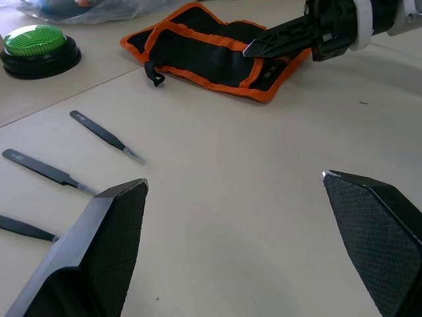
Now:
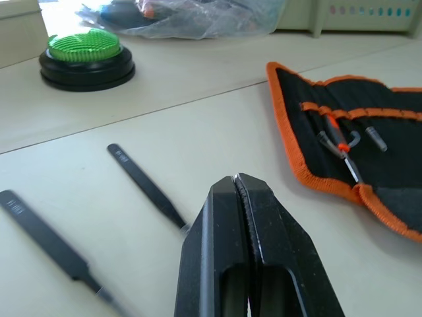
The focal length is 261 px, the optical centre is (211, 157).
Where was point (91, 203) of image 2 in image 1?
[65, 147]
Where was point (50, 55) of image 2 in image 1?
[9, 53]
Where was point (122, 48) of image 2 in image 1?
[66, 38]
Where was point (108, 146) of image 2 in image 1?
[70, 113]
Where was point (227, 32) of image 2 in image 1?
[154, 8]
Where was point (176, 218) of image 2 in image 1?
[120, 145]
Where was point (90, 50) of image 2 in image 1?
[40, 44]
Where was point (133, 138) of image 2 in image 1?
[87, 104]
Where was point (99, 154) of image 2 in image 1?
[65, 118]
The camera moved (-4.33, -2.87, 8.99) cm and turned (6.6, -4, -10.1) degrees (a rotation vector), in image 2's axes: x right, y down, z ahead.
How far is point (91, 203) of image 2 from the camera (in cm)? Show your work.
Same point in image 1: (65, 147)
Lens distortion: small
With the camera's turn undone = (65, 147) rotated by (-6.6, 4, 10.1) degrees = (90, 154)
Parallax in y = 154 − 203 = -49 px
Pixels from centre = 154 − 157 = -3 px
Depth = (focal length × move down − pixels from centre × move ahead) ÷ parallax = (261 × (-2.87) − (-3) × 8.99) ÷ (-49) = (-749.07 − (-26.97)) ÷ (-49) = -722.1 ÷ (-49) = 14.7 cm
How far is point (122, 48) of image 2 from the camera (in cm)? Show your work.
Same point in image 1: (66, 38)
Lens distortion: small
With the camera's turn undone = (66, 38) rotated by (-6.6, 4, 10.1) degrees = (114, 56)
Parallax in x = 114 − 122 = -8 px, too small to triangulate
Depth by eye ≈ 25.9 cm
